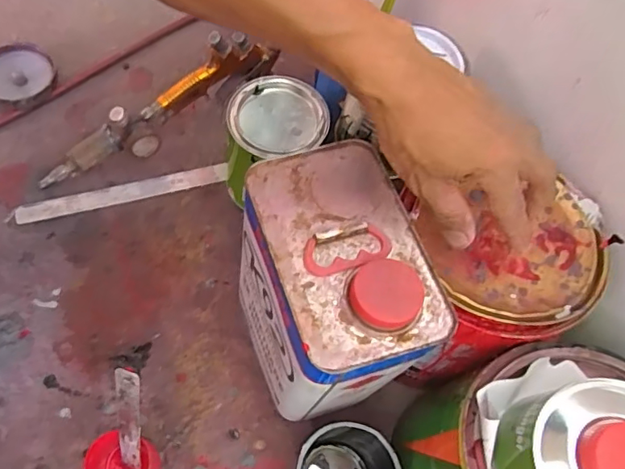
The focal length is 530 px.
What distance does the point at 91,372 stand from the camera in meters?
0.536

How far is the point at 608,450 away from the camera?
336 mm

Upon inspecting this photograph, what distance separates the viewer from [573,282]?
445 mm

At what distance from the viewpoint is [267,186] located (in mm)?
398

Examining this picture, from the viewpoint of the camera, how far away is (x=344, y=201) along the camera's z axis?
0.401m

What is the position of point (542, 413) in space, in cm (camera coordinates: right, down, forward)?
(14.4, 11.6, 36.1)

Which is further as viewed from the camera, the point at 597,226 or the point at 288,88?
the point at 288,88

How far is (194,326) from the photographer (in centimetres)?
58.8

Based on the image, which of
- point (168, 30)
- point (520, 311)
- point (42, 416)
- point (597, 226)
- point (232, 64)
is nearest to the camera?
point (520, 311)

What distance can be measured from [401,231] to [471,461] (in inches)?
6.68

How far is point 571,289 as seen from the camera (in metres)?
0.441

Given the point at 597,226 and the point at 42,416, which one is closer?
the point at 597,226

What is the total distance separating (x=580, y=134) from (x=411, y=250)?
0.205 m

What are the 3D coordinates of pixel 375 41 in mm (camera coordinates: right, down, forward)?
(35, -113, 327)

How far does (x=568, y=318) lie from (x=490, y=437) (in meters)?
0.113

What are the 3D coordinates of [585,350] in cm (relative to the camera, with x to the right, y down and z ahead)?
(19.9, 8.7, 42.5)

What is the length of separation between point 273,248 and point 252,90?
0.892 ft

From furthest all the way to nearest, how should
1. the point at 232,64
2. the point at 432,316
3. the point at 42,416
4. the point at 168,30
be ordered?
the point at 168,30, the point at 232,64, the point at 42,416, the point at 432,316

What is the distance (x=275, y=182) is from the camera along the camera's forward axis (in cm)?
40.0

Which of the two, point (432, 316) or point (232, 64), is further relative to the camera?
point (232, 64)

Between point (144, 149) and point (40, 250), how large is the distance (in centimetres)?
17.9

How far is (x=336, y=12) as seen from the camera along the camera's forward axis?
0.312m

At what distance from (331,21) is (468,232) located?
186 millimetres
